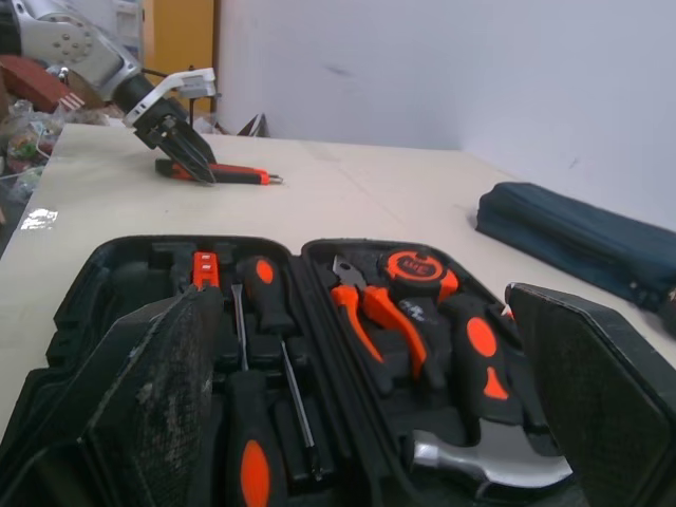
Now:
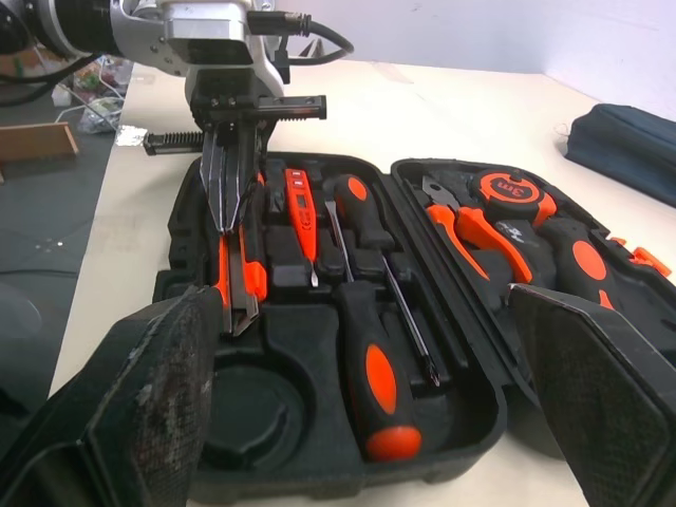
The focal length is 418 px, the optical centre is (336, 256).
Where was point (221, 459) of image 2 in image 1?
out of view
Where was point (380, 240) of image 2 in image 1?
[281, 324]
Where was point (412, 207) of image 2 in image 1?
[316, 289]
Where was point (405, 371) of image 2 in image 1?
[284, 467]
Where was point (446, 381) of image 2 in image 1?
[329, 474]
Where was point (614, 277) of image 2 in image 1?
[504, 352]
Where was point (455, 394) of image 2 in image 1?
[340, 488]
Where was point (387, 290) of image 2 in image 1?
[282, 377]
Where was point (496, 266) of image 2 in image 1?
[394, 346]
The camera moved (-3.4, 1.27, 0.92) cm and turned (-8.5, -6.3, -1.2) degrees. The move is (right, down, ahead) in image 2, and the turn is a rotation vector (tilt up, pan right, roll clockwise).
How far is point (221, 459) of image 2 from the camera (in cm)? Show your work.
Match in image 1: out of view, so can't triangulate
Estimated depth ≈ 15.4 cm
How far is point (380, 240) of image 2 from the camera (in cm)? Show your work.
Match in image 1: (281, 324)
Lens distortion: small
Corrected for the turn = (281, 324) rotated by (8.5, 6.3, 1.2) degrees = (327, 260)
Parallax in x = 327 − 380 = -53 px
Pixels from centre = 327 − 336 = -9 px
Depth = (focal length × move right − pixels from centre × move ahead) ÷ parallax = (418 × (-3.4) − (-9) × 0.92) ÷ (-53) = (-1421.2 − (-8.28)) ÷ (-53) = -1412.92 ÷ (-53) = 26.7 cm
